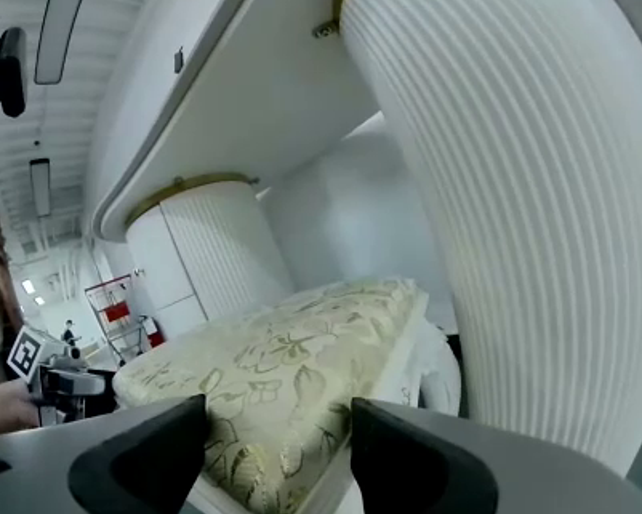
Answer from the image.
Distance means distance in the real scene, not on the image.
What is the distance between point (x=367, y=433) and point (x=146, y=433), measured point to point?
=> 7.1 centimeters
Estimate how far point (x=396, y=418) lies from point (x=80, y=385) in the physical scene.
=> 34.5 centimeters
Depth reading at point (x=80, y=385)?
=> 17.8 centimeters
